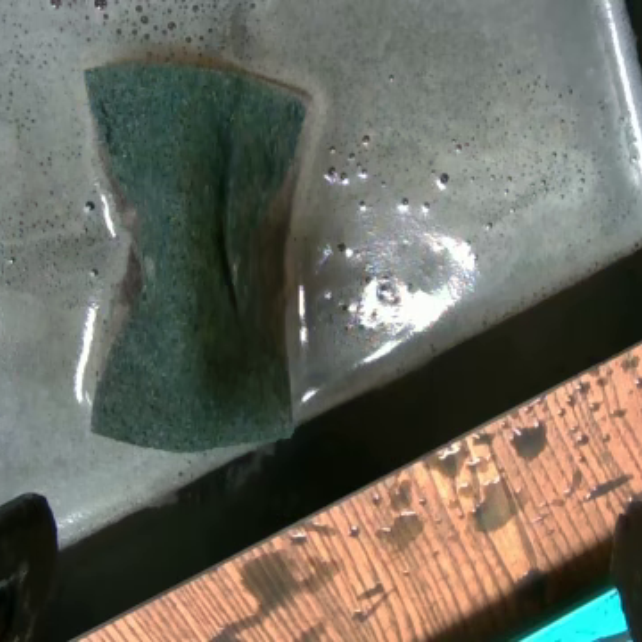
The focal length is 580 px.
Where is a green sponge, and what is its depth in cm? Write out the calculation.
Position in the image: (197, 250)
Opposite edges: (195, 65), (195, 452)
Apparent size = 452 − 65 = 387 px
Physical size ≈ 9.1 cm
Depth = focal length × physical size / apparent size = 580 × 9.1 / 387 = 13.6 cm
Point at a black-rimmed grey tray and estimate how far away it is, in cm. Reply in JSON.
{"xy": [512, 107], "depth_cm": 16.5}
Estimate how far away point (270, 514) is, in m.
0.152
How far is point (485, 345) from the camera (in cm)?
17.5
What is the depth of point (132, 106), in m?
0.124
